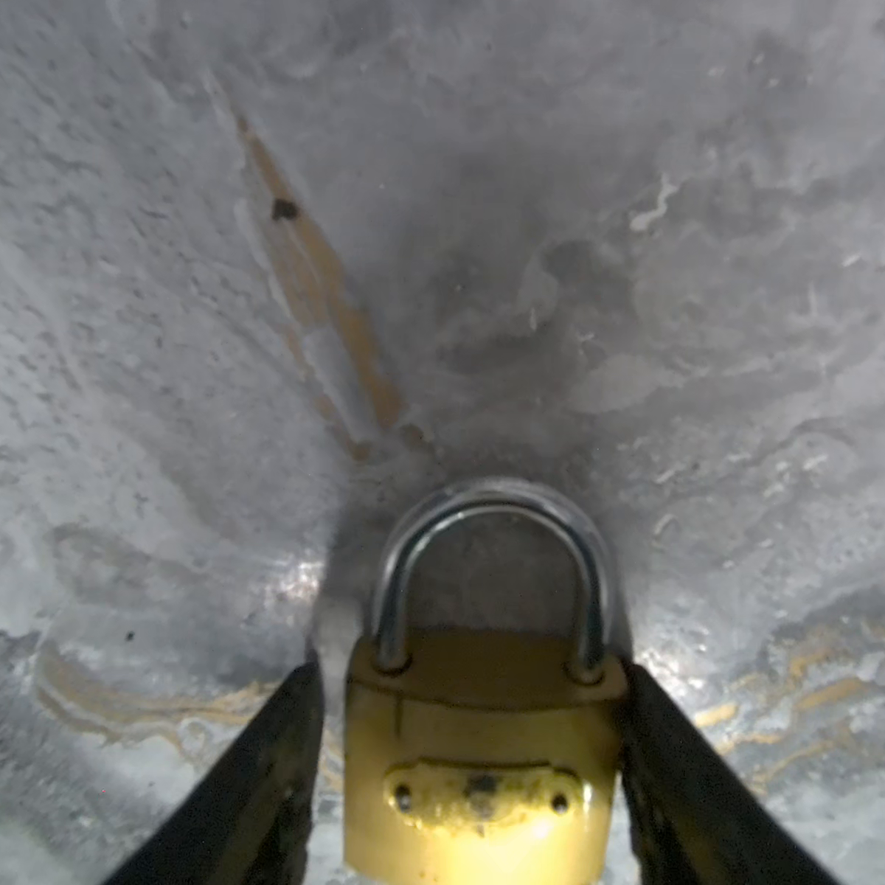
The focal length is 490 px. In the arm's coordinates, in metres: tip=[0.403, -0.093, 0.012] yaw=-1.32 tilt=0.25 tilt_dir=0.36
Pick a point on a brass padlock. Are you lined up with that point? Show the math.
Brass padlock: at (480, 714)
Spot straight below the gripper: (466, 700)
Error right in the image ≈ 0.003 m
Error up in the image ≈ 0.011 m (measured parallel to the ground, though from here the point appears below the landing spot)
Image right, in the arm's axes = (cos(yaw), sin(yaw)) = (cos(-1.32), sin(-1.32)) = (0.248, -0.969)
Image up, in the arm's axes = (-sin(yaw), cos(yaw)) = (0.969, 0.248)
Move = error right × image right + error up × image up = 0.003 × (0.248, -0.969) + 0.011 × (0.969, 0.248) = (0.011, 0.000) m
New position = tip + move = (0.403, -0.093) + (0.011, 0.000) = (0.414, -0.093) m
Length of the move = √(0.011² + 0.000²) = 0.011 m
Lined up (within 0.02 m)? 0.011 < 0.02, so yes
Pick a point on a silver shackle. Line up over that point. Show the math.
Silver shackle: at (465, 499)
Spot straight below the gripper: (466, 700)
Error right in the image ≈ 0.000 m
Error up in the image ≈ 0.039 m
Image right, in the arm's axes = (cos(yaw), sin(yaw)) = (cos(-1.32), sin(-1.32)) = (0.248, -0.969)
Image up, in the arm's axes = (-sin(yaw), cos(yaw)) = (0.969, 0.248)
Move = error right × image right + error up × image up = 0.000 × (0.248, -0.969) + 0.039 × (0.969, 0.248) = (0.038, 0.010) m
New position = tip + move = (0.403, -0.093) + (0.038, 0.010) = (0.441, -0.083) m
Length of the move = √(0.038² + 0.010²) = 0.039 m
Lined up before the move (within 0.02 m)? 0.039 ≥ 0.02, so no
